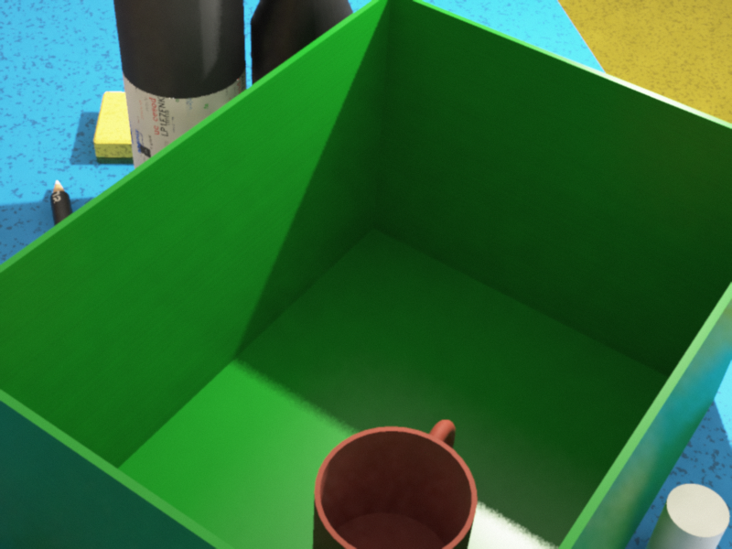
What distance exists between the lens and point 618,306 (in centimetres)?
77.7

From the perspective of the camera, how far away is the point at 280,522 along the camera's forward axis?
685mm

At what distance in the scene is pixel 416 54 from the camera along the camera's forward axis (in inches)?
29.60

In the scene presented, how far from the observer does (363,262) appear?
857mm

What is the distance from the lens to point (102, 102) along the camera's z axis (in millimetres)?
953

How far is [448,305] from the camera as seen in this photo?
82.8cm

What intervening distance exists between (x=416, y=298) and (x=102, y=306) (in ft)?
0.95

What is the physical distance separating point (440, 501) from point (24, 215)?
435 millimetres

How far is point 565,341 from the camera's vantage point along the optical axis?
2.649 ft

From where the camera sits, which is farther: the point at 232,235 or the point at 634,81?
the point at 634,81

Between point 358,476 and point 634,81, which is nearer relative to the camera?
point 358,476

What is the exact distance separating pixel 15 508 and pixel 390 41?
1.321 ft

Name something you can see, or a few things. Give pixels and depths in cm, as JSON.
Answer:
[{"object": "mug", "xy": [394, 491], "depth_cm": 67.2}]

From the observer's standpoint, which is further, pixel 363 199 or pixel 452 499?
pixel 363 199

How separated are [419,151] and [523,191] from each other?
3.45 inches

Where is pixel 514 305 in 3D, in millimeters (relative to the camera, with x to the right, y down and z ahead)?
(114, 24, 832)

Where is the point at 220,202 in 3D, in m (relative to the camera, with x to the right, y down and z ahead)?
(-0.090, -0.044, 0.668)

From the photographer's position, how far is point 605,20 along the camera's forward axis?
2924 mm
